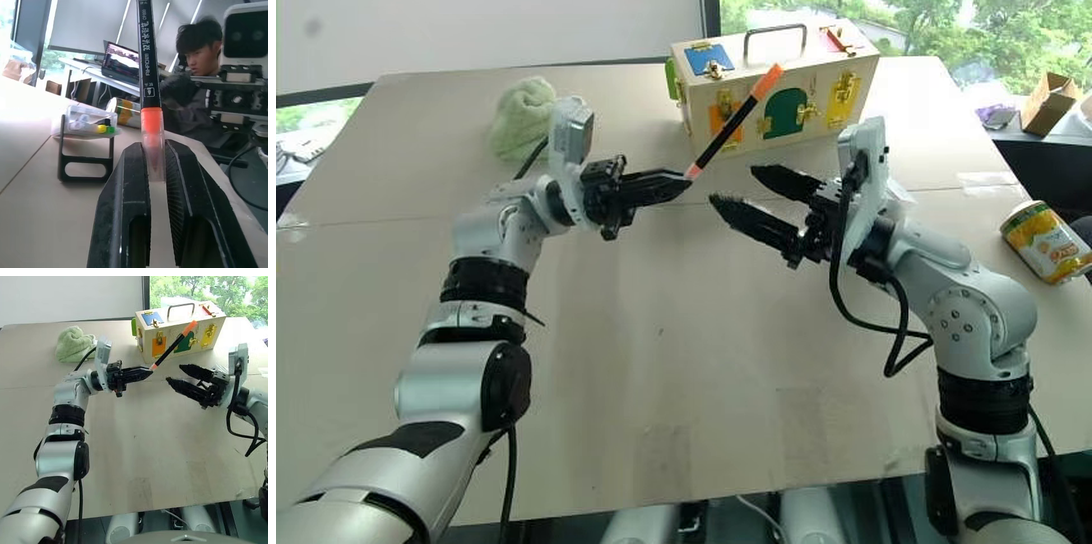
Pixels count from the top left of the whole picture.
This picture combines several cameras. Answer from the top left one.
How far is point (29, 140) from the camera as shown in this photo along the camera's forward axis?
1.173 feet

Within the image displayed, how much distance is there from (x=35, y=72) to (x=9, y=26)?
260 millimetres

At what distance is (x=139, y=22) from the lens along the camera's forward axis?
115mm

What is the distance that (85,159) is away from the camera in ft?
1.03

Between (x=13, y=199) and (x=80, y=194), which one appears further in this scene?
(x=80, y=194)

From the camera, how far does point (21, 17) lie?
3.762 feet

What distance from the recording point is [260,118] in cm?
18.5

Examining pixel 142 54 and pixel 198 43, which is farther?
pixel 198 43

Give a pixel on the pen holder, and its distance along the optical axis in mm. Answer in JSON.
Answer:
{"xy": [86, 124], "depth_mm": 299}

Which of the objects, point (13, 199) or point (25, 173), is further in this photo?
point (25, 173)

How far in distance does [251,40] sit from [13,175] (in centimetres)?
29.6

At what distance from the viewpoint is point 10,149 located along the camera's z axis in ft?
1.05

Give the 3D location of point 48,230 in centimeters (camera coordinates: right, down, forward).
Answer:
(-8.6, 9.8, 22.1)

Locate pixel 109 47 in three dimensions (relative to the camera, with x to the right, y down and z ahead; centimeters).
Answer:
(-14.8, -52.0, 132.2)

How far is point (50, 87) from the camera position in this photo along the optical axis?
1.28m

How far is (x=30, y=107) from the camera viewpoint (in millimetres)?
471

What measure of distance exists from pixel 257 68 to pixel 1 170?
0.993ft

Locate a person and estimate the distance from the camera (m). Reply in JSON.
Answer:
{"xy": [198, 50], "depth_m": 0.900}

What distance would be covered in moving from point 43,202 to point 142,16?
225mm
